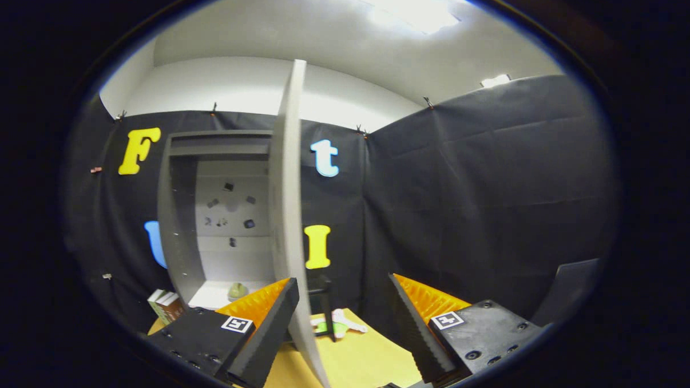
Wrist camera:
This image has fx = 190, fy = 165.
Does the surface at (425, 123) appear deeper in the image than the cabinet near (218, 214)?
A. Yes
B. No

A

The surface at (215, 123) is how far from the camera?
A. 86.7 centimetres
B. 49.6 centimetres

A

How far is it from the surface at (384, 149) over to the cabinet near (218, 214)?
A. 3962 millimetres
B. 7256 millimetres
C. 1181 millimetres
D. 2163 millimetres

C

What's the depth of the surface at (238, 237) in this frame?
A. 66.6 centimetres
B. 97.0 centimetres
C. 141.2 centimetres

A

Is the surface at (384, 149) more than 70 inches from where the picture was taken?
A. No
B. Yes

A

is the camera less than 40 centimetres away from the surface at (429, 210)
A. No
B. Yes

A

